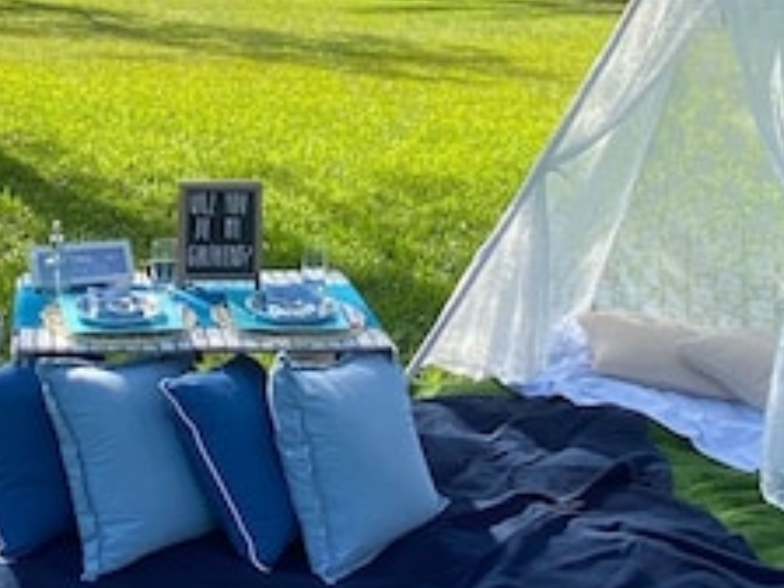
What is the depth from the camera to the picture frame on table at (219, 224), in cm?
392.4
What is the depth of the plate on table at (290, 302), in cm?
366.7
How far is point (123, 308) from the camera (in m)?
3.592
